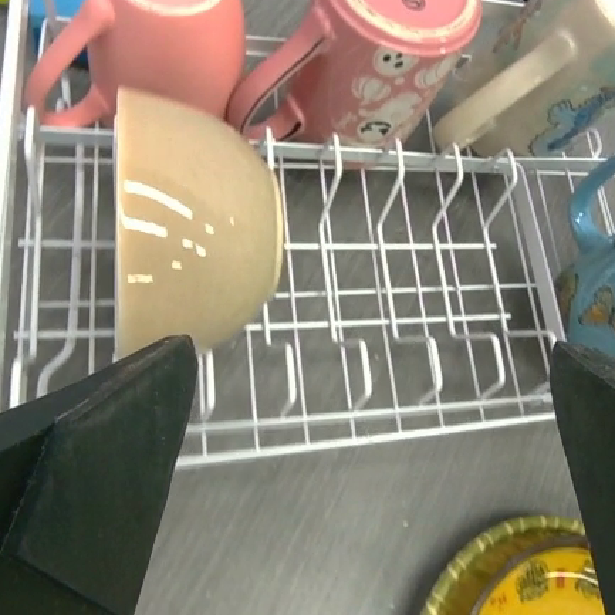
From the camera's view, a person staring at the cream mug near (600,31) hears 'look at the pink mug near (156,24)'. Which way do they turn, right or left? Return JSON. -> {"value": "left"}
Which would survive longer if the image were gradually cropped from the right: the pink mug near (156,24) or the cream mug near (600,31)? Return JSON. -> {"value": "the pink mug"}
